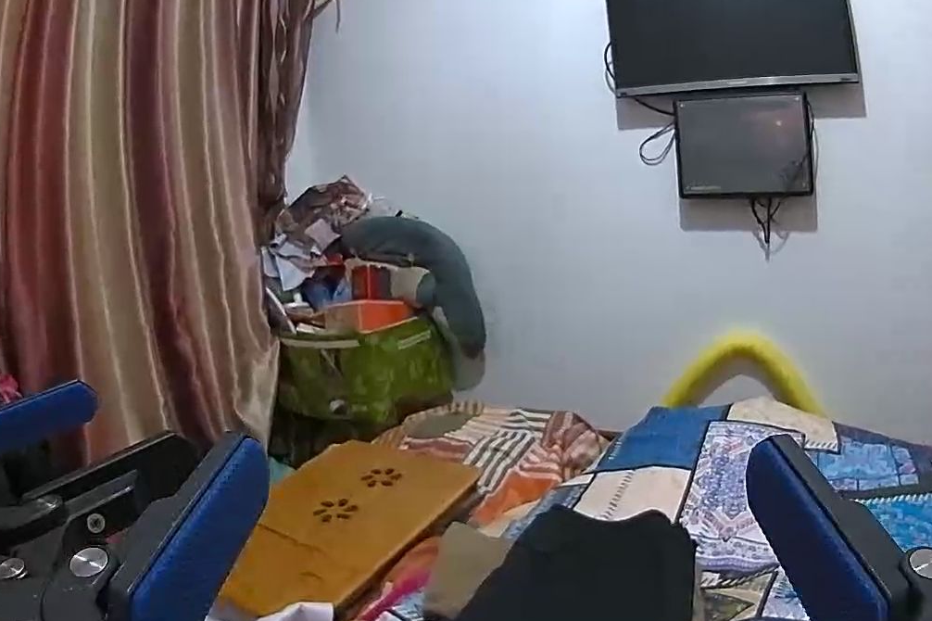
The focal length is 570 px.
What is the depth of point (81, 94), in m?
1.342
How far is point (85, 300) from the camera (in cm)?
134.2
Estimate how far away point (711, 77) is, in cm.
150.0
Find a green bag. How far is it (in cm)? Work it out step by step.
Position in the image: (379, 377)
Opposite edges: (357, 334), (371, 423)
Apparent size = sqrt((371 - 357)^2 + (423 - 334)^2) = 90 px
Actual size: about 29.1 cm
Distance from the camera = focal length * actual size / apparent size = 570 * 29.1 / 90 = 184.3 cm
